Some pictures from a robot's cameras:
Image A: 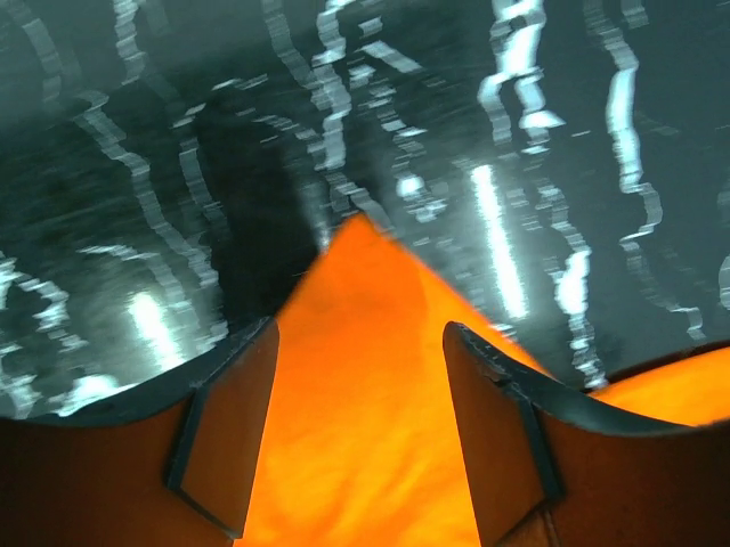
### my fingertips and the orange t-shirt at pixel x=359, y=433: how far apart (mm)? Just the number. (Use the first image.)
52

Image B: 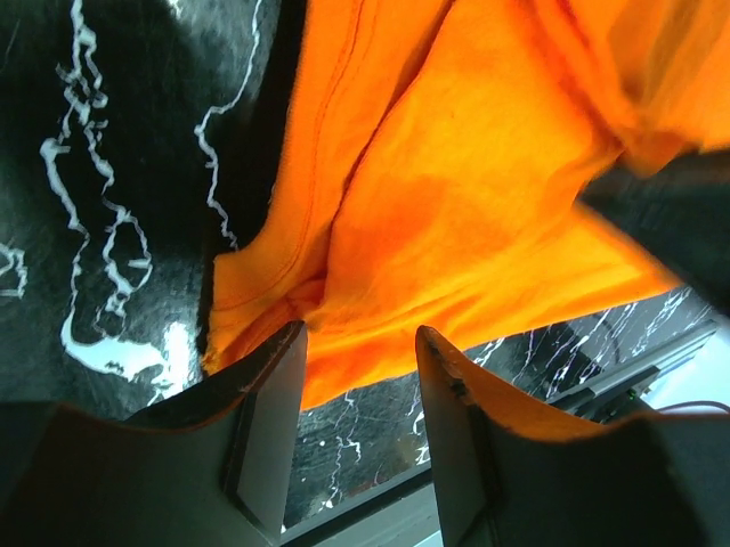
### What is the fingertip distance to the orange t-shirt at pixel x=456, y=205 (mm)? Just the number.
63

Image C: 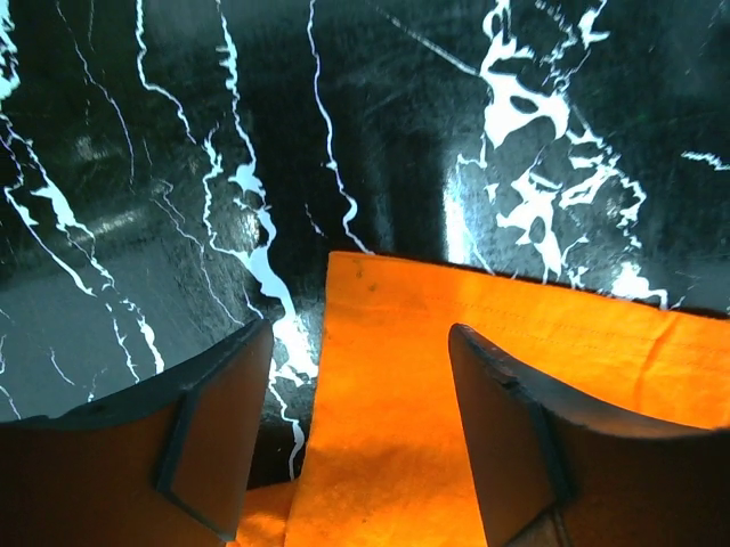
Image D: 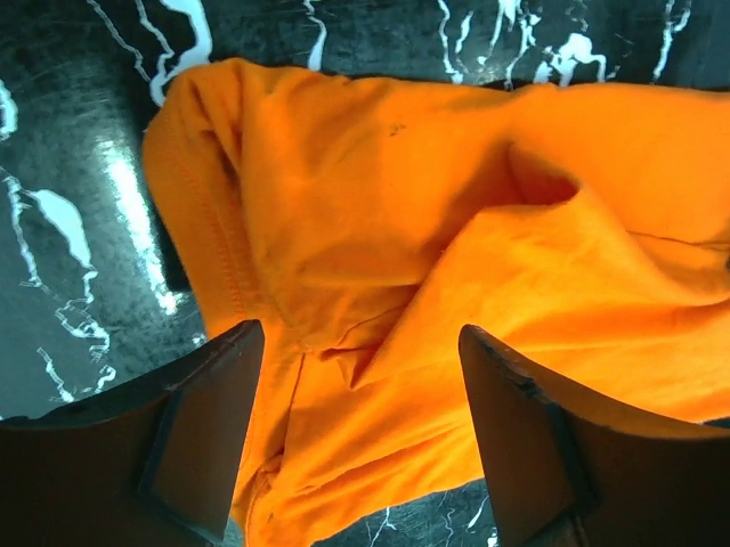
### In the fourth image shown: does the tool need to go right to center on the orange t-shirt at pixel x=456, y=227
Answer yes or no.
yes

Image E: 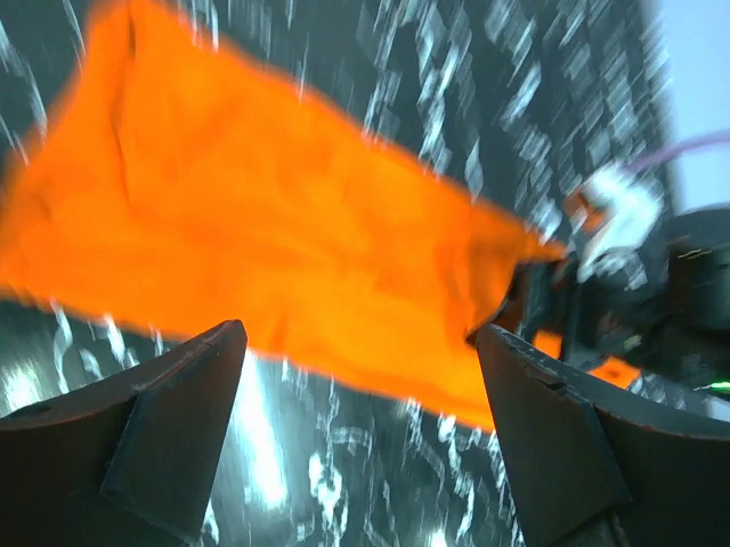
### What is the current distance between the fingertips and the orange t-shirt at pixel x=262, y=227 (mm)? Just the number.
215

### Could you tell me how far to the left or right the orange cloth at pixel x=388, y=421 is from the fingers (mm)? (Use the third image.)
right 11

